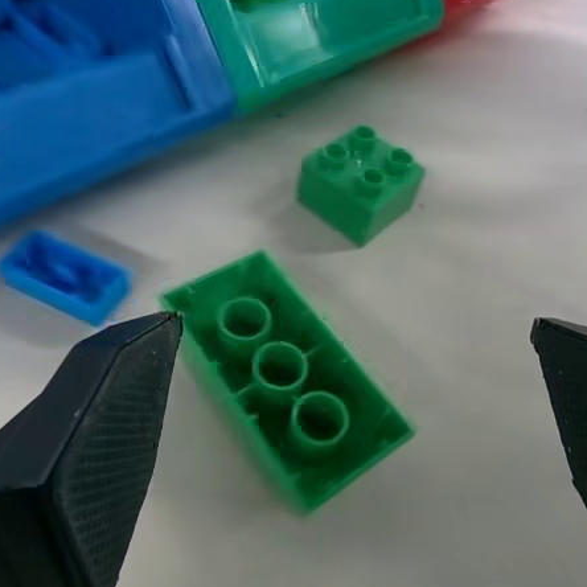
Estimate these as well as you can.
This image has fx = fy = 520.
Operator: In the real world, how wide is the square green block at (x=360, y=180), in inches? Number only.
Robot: 1.5
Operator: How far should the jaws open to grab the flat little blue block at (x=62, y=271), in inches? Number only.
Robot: 0.7
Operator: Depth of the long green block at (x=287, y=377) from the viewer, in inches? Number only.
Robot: 5.4
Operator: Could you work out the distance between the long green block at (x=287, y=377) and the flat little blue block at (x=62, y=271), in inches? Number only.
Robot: 3.0
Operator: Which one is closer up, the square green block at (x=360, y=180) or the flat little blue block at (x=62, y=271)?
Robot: flat little blue block
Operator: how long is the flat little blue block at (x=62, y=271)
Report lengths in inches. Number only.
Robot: 1.3
